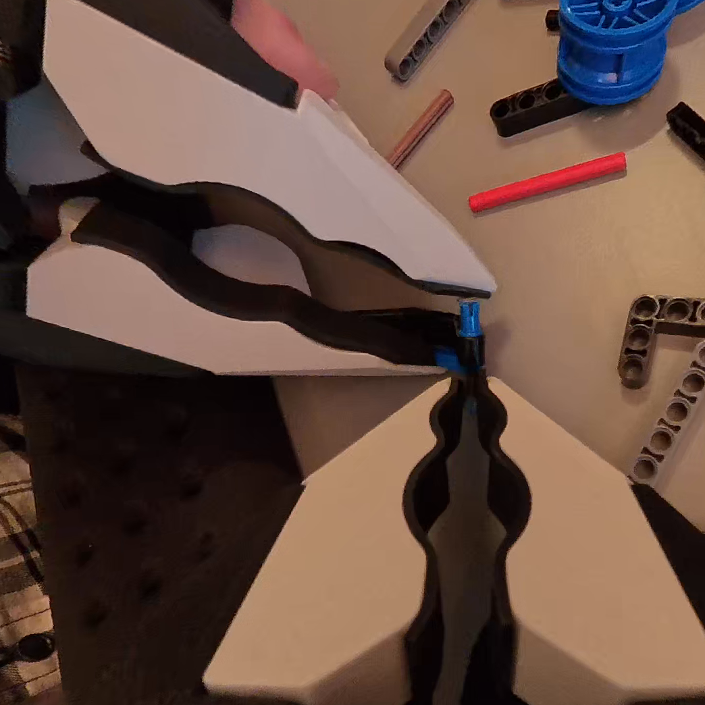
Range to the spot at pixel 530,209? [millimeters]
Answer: Roughly 167 mm
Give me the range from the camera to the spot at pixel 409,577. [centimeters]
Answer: Roughly 7.3 cm
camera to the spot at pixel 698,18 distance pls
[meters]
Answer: Roughly 0.155 m
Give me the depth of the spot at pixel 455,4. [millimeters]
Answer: Roughly 203 mm
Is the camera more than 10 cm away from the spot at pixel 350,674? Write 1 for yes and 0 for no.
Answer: 0
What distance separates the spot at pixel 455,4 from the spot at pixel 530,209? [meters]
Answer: Roughly 0.084 m
